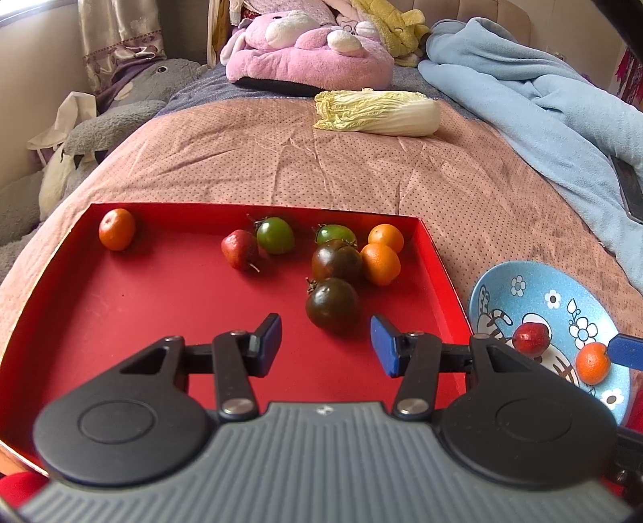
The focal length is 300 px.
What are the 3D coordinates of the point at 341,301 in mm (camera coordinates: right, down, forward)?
(10, 35, 194)

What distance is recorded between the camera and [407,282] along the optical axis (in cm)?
25.0

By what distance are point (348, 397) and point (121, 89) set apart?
52.57 inches

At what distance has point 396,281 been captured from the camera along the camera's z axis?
9.77 inches

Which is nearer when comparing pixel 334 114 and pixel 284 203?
pixel 284 203

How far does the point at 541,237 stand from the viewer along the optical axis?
1.049ft

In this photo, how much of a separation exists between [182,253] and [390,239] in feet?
0.596

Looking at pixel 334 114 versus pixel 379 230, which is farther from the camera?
pixel 334 114

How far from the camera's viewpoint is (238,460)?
4.2cm

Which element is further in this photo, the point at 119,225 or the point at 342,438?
the point at 119,225

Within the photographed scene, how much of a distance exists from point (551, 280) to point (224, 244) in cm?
32.6

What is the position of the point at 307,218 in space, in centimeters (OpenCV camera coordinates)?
(-1.6, -2.6, 26.3)

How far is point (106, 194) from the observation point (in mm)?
286

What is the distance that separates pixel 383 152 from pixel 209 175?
23.5cm

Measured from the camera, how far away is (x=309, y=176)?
0.347m

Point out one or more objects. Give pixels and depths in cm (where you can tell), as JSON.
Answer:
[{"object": "red fruit", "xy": [239, 250], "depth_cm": 22.5}, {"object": "blue blanket", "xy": [542, 100], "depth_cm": 48.3}, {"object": "grey plush", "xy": [133, 117], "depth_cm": 66.1}, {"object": "pink plush pillow", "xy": [309, 56], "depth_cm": 48.3}, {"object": "napa cabbage", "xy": [377, 111], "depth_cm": 42.6}, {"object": "orange", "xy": [592, 363]}]

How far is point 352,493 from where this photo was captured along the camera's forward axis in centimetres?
3.6

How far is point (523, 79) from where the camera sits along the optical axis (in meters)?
0.580
